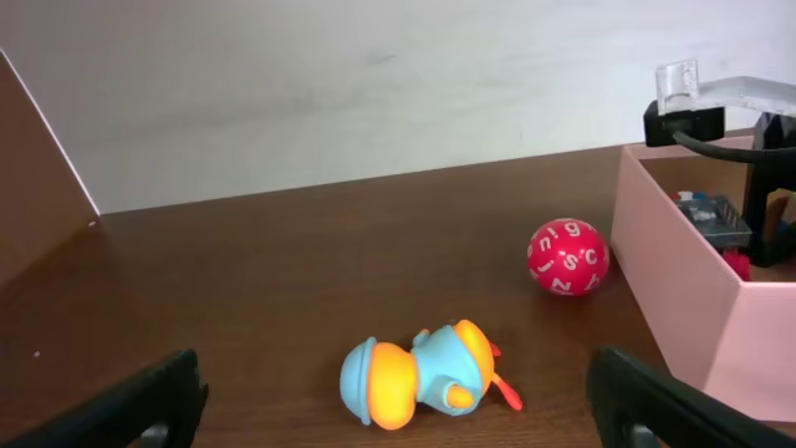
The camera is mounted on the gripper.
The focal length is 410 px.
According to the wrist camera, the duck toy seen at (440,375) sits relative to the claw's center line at 4.7 inches down.
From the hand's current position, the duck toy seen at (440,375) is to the right.
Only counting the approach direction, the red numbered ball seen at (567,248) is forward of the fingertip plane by 8.2 inches.
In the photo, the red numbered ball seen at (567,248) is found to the right of the gripper.
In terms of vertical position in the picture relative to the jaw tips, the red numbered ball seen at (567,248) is further up.
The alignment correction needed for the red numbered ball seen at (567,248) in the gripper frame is 5.2 inches right and 3.3 inches down.
